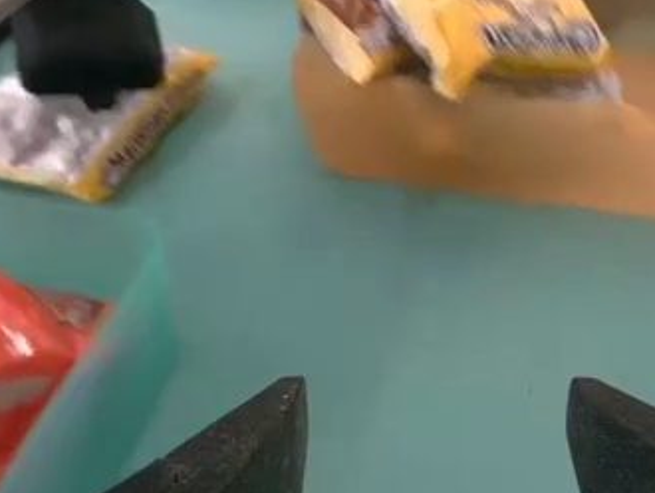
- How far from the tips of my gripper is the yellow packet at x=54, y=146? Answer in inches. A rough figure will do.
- About 13 in.
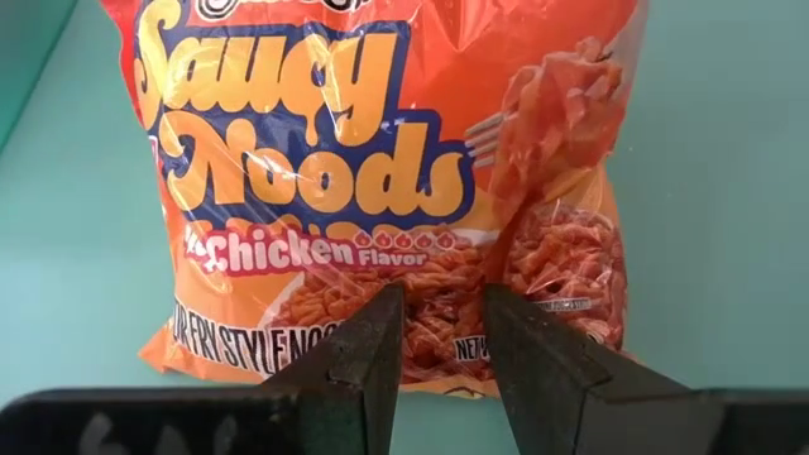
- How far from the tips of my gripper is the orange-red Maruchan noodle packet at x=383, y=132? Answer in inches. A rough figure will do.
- About 2 in.
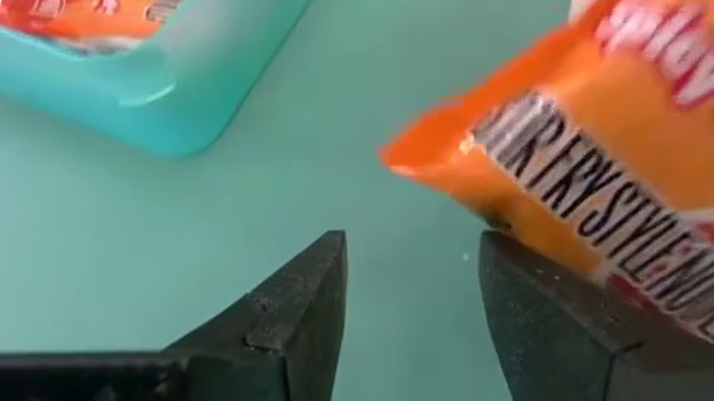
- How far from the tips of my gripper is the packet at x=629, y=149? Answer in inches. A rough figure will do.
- About 2 in.
